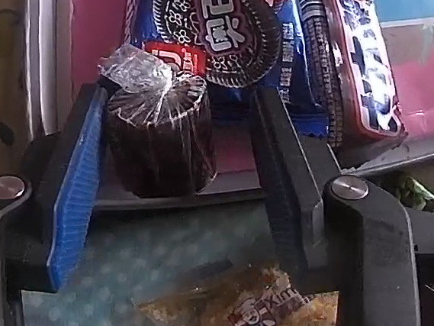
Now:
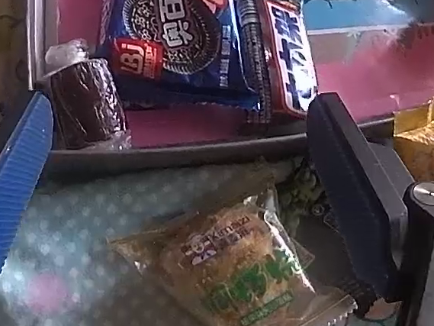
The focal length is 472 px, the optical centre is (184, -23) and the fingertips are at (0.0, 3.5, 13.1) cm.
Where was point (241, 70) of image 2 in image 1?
[306, 81]
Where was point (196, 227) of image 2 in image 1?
[247, 287]
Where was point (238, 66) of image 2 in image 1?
[302, 75]
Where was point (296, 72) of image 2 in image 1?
[371, 79]
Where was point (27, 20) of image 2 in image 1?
[30, 15]
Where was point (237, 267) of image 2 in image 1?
out of view
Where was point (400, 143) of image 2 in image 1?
out of view
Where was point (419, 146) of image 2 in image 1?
out of view
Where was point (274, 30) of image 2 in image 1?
[343, 26]
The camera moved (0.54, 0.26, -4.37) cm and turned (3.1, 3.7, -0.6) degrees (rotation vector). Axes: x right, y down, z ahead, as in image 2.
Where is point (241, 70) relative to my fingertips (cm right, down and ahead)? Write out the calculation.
Same point in image 1: (306, 81)
Lens distortion: small
Without the rotation = (306, 81) rotated by (-3.1, -3.7, 0.6) degrees = (274, 108)
Parallax in y = 108 - 70 = 38 px
Pixels from centre = 108 - (-23) = 131 px
Depth = (focal length * move down - pixels from centre * move ahead) / parallax = (472 * 0.26 - 131 * (-4.37)) / 38 = (122.72 - (-572.47)) / 38 = 695.19 / 38 = 18.3 cm
Right of the camera = (x - centre x) * depth / focal length = (241 - 184) * 18.3 / 472 = 2.2 cm
Down from the camera = (y - centre y) * depth / focal length = (70 - (-23)) * 18.3 / 472 = 3.6 cm
From the fingertips = (right, down, depth) - fingertips = (2.2, 3.6, 18.3) - (0.0, 3.5, 13.1) = (2.2, 0.1, 5.2) cm
If I closed now, would that point be between the fingertips? no
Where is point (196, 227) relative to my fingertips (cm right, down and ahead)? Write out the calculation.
Same point in image 1: (247, 287)
Lens distortion: too large to triangulate
Estimated depth ~ 14.8 cm
Right of the camera ~ 0.4 cm
Down from the camera ~ 8.7 cm
From the fingertips = (right, down, depth) - fingertips = (0.4, 8.7, 14.8) - (0.0, 3.5, 13.1) = (0.4, 5.2, 1.7) cm
If I closed now, would that point be between the fingertips? no
